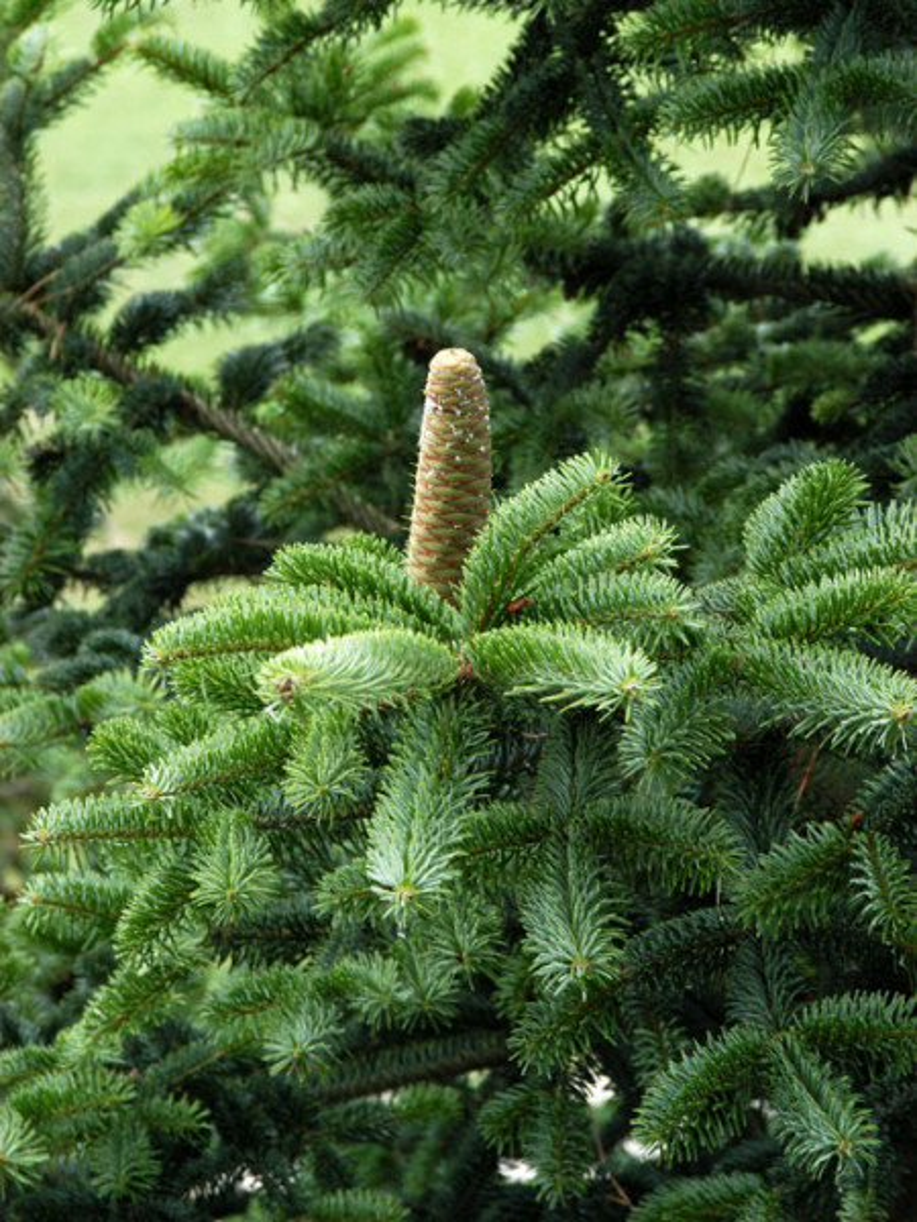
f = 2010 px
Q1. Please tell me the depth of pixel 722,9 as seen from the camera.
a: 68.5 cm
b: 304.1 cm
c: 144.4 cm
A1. c

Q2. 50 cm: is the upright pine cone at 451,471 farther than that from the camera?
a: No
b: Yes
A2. b

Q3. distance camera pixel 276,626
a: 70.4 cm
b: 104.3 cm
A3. b

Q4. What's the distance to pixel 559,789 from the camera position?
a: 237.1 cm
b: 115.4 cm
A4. b

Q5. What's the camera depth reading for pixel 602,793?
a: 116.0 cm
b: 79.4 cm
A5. a

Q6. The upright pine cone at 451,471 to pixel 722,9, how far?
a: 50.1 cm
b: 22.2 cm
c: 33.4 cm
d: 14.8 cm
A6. a

